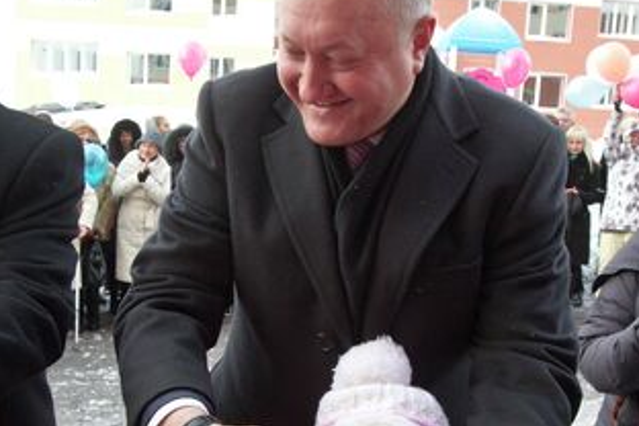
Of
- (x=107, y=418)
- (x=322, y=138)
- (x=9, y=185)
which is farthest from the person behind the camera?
(x=107, y=418)

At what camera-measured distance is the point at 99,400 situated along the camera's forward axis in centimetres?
714

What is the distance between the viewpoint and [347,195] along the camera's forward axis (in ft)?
5.94

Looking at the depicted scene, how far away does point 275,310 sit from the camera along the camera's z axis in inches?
76.7

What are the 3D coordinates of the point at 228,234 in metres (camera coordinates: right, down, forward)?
(-0.20, 0.05, 2.01)

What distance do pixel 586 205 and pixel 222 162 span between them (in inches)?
464

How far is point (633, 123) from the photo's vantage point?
40.7 feet

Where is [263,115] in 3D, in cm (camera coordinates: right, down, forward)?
(-12, -21, 196)

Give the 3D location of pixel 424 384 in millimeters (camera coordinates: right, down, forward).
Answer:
(226, 368, 1892)

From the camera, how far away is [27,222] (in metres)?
2.11

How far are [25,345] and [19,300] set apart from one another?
10 cm

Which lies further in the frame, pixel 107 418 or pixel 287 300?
pixel 107 418

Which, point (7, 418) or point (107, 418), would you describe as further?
point (107, 418)

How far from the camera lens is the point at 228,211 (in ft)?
6.55

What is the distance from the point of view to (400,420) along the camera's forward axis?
157cm

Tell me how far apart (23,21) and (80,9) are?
275 cm

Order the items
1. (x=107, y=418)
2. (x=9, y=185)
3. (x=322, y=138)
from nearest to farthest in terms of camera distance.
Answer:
(x=322, y=138) → (x=9, y=185) → (x=107, y=418)

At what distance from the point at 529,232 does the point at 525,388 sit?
12.6 inches

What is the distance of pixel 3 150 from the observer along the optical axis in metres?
2.14

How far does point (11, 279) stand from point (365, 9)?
3.26ft

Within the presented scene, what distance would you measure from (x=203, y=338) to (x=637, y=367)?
146 cm

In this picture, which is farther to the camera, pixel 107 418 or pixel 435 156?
pixel 107 418

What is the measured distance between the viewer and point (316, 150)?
1.87 meters
